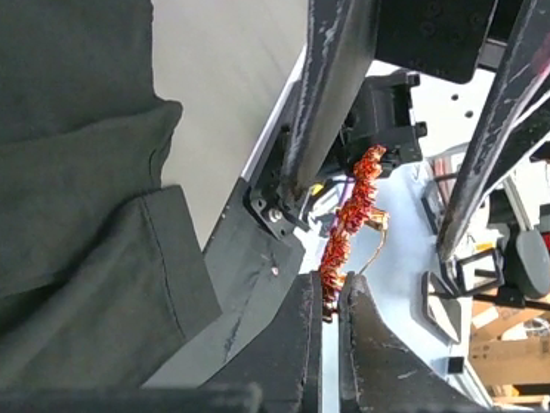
Operator: Which one's nearer, the spot at pixel (546, 367) or the spot at pixel (481, 283)?
1) the spot at pixel (481, 283) 2) the spot at pixel (546, 367)
Robot: 1
Operator: Which one's nearer, the spot at pixel (385, 410) or the spot at pixel (87, 77)?
1) the spot at pixel (87, 77) 2) the spot at pixel (385, 410)
Robot: 2
Operator: Which one's nearer, the spot at pixel (510, 387) or the spot at pixel (453, 404)?
1) the spot at pixel (510, 387) 2) the spot at pixel (453, 404)
Robot: 2
Operator: The spot at pixel (466, 14): more than 0.28m from the lens or not?
1) Yes 2) No
Robot: 2
